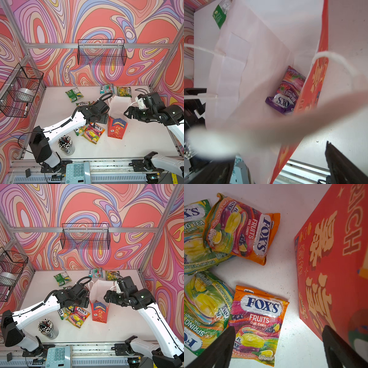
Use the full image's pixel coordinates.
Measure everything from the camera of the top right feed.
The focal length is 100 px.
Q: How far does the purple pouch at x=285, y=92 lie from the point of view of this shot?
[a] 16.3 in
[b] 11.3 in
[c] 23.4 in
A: b
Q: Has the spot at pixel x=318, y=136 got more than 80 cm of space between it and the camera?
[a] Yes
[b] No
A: b
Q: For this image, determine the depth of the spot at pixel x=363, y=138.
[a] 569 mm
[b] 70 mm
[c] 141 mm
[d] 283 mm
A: d
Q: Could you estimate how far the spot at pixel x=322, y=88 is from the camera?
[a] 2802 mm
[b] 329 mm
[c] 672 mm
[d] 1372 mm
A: b
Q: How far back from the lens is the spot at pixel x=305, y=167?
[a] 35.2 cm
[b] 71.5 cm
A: a
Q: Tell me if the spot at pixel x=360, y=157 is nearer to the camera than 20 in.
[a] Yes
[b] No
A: a
